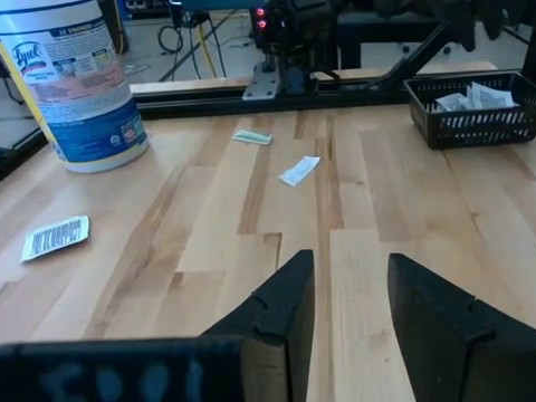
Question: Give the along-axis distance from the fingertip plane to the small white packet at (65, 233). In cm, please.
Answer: Looks like 21.8 cm.

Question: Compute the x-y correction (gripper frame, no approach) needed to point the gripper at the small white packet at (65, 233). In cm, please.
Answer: The sideways and vertical offset from the gripper's axis to the small white packet at (65, 233) is 25.9 cm left and 9.0 cm down.

